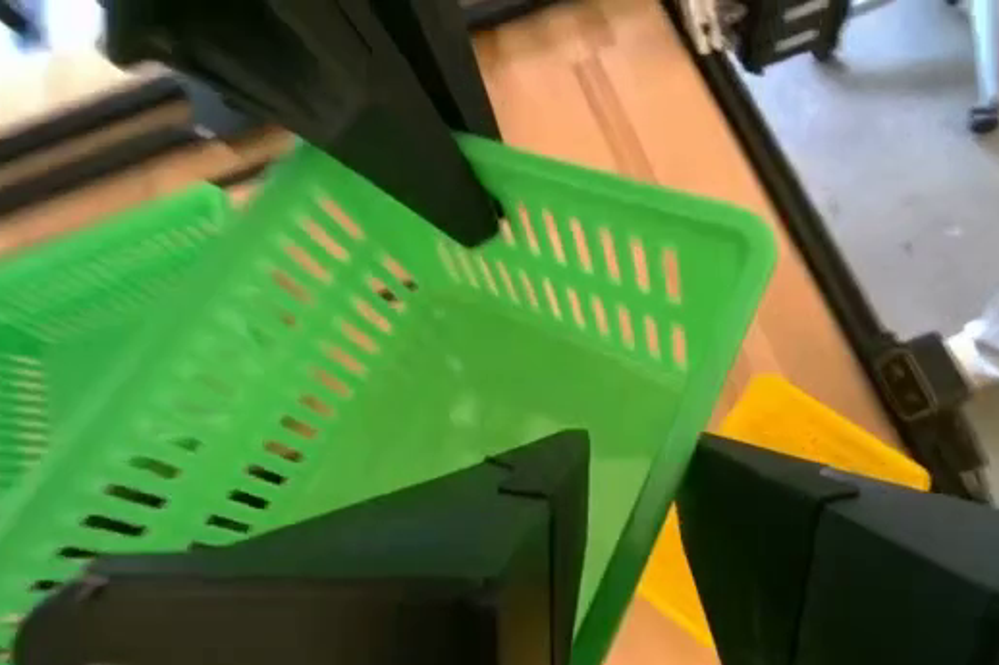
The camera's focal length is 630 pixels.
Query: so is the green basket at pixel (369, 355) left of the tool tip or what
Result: yep
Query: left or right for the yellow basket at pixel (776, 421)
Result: right
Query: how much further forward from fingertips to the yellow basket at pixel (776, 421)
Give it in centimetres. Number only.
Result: 25.7
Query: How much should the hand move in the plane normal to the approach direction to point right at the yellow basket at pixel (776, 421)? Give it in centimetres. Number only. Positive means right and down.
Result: 11.3, 11.7
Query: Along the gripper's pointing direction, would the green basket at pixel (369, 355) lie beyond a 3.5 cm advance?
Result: yep
